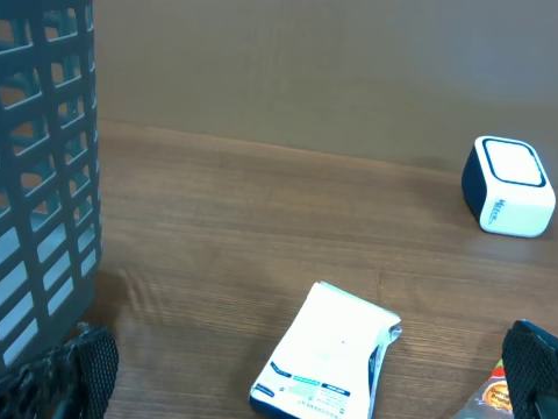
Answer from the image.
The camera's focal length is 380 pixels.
<question>In the wrist cam, what up/down offset separates the end effector's pointing axis from the white packet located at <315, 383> in inches? Round it.</question>
<answer>down by 6 inches</answer>
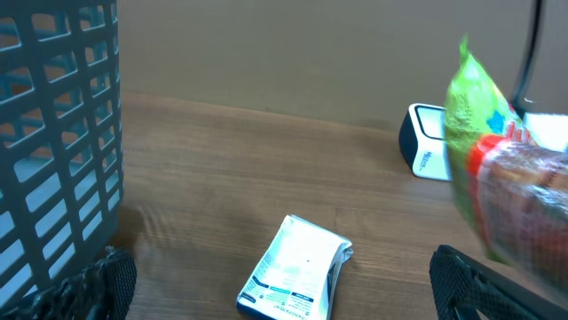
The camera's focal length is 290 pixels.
<question>In the wrist cam, what up/down offset separates the end effector's pointing axis from the white packet located at <287, 292> in inches? Round it.</question>
<answer>down by 5 inches</answer>
